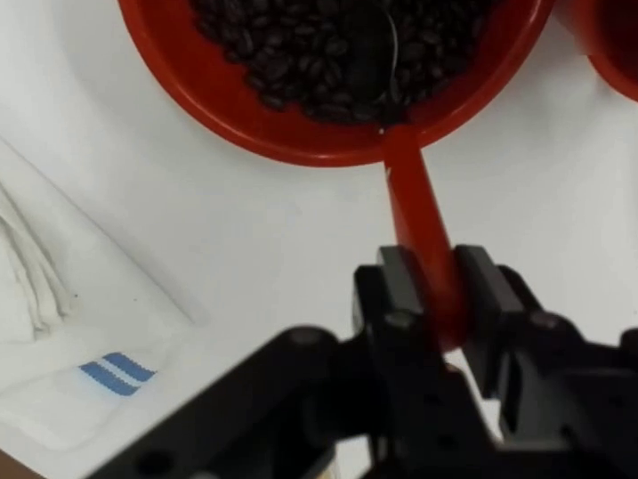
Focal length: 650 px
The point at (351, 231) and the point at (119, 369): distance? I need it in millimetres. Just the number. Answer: 171
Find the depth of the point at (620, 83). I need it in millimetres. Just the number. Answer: 224
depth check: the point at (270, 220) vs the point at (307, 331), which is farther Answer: point at (270, 220)
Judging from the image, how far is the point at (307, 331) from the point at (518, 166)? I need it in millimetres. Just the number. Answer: 245
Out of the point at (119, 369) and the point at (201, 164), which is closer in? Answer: point at (201, 164)
